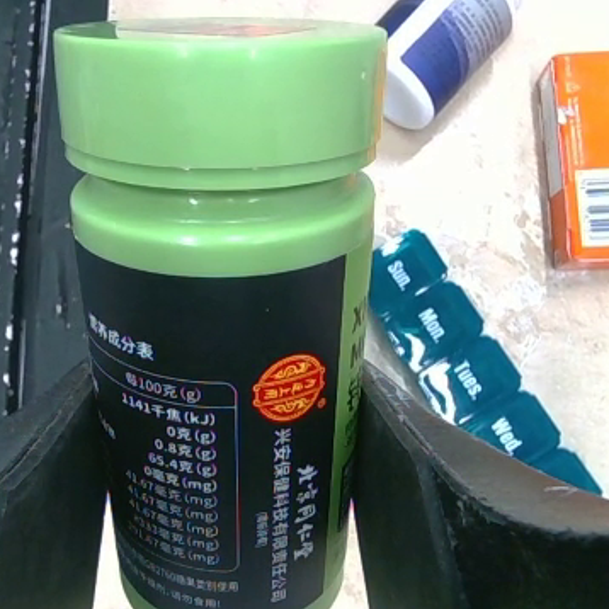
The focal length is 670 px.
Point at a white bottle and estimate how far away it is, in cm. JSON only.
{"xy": [449, 22], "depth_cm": 29.2}
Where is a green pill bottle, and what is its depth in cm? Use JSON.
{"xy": [218, 136], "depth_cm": 8.3}
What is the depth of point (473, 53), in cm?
30.0
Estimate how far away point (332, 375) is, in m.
0.11
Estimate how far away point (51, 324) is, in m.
0.35
